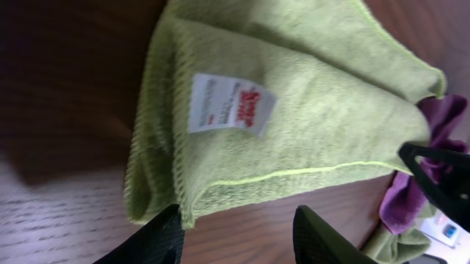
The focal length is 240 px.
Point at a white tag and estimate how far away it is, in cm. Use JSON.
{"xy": [232, 103], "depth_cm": 10.6}
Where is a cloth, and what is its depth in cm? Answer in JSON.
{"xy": [311, 48], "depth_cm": 14.5}
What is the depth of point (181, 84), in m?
0.088
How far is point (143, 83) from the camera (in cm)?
9.2
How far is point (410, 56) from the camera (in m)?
0.213
